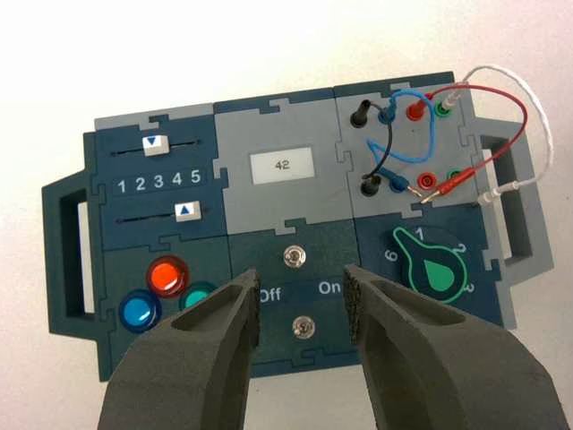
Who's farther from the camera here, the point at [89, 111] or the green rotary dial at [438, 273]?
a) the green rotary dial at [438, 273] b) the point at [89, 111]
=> b)
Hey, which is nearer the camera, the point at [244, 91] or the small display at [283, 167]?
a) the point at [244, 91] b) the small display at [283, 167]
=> b)
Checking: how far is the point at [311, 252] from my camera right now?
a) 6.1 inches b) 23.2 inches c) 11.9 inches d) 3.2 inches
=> c)
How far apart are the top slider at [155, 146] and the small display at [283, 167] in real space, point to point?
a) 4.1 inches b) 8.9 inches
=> a)
